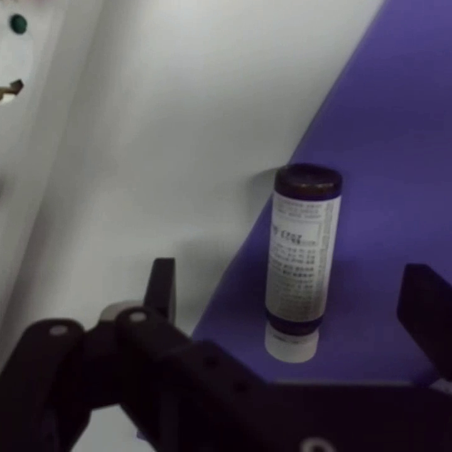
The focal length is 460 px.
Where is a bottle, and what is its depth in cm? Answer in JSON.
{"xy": [301, 257], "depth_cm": 16.7}
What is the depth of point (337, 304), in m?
0.20
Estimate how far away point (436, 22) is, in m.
0.16
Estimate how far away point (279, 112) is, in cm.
17.1
